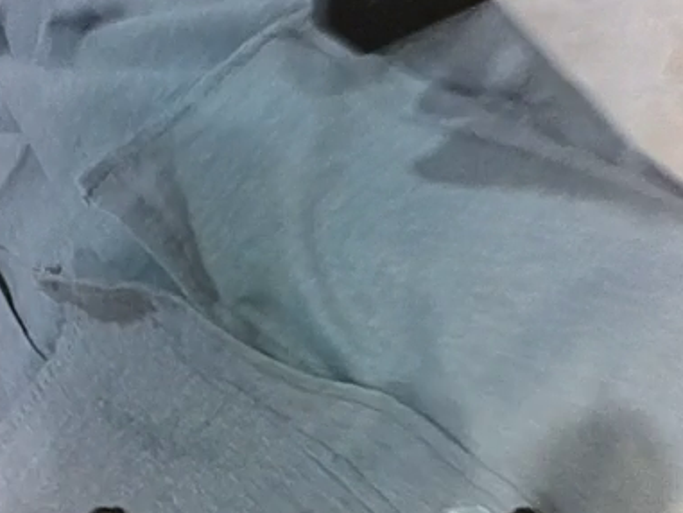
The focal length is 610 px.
Comparing the spot at 413,119 with the spot at 17,183, the object at greater depth is the spot at 17,183.
The range from the camera to the spot at 461,223 is 0.202 metres.
The spot at 413,119 lies at a distance from the spot at 665,165 of about 0.095 metres.
